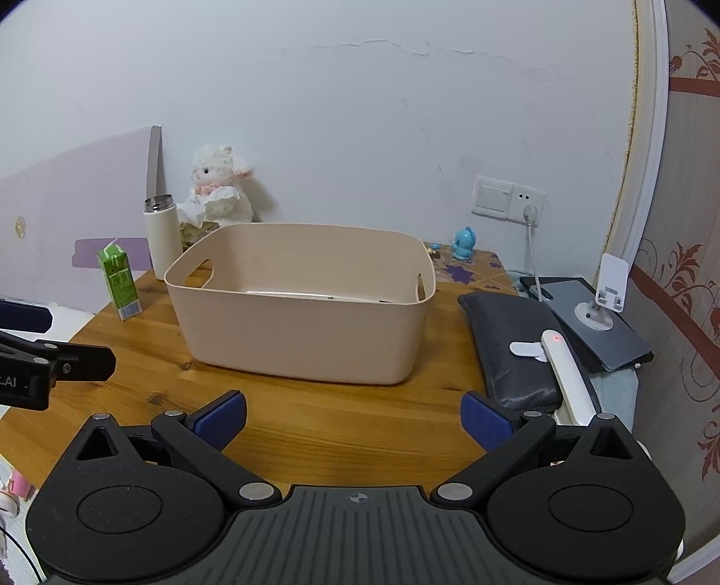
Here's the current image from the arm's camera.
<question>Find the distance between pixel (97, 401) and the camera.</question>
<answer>0.310 m</answer>
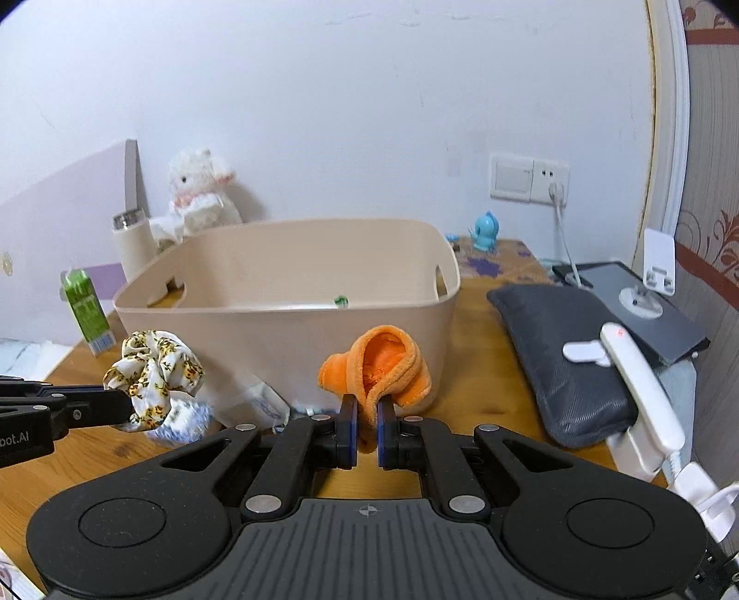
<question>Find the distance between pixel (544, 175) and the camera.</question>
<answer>0.576 m</answer>
